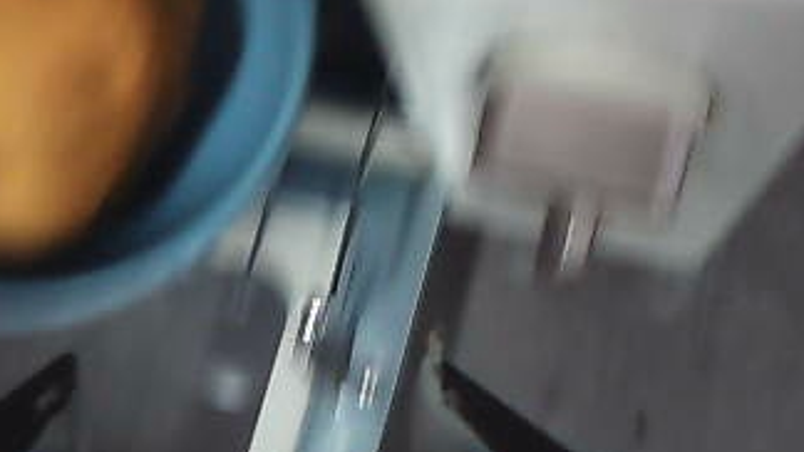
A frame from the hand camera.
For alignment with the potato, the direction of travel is left.
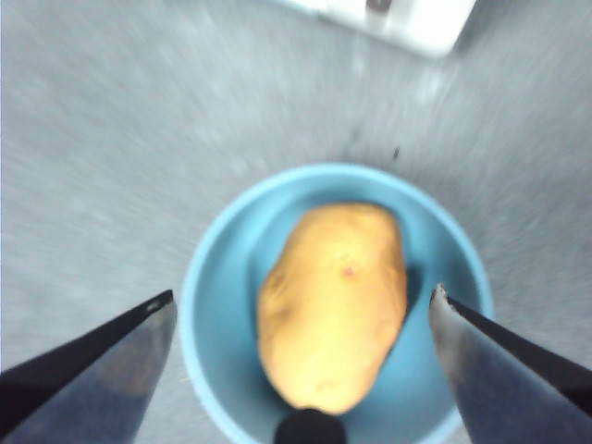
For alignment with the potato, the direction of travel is right.
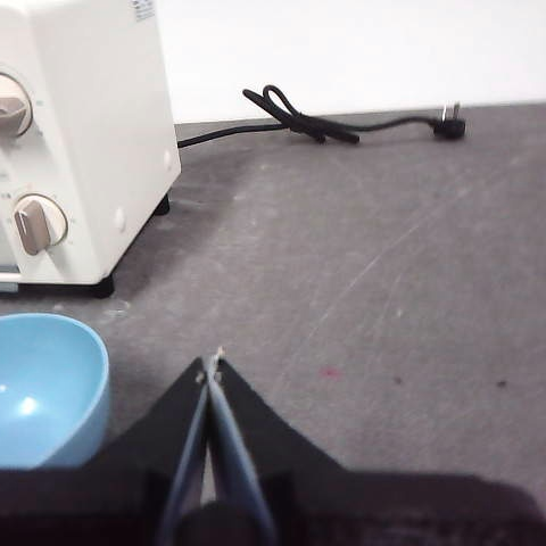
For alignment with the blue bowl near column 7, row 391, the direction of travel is left.
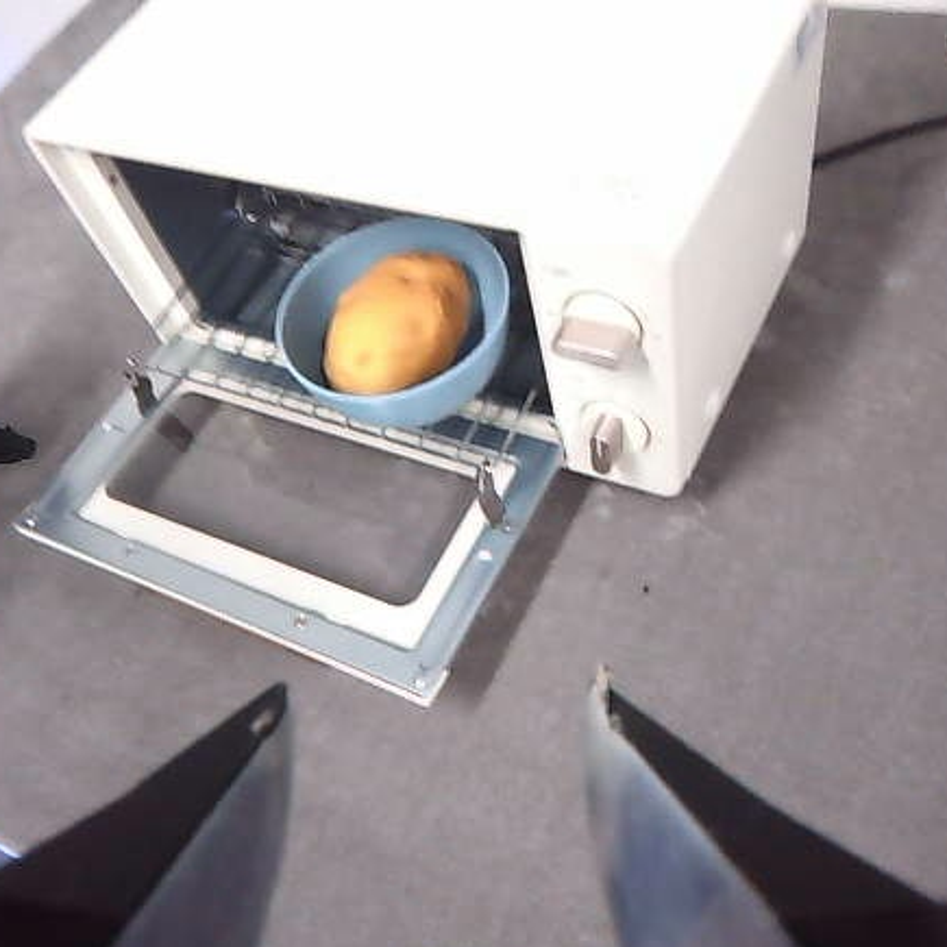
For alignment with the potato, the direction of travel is left.
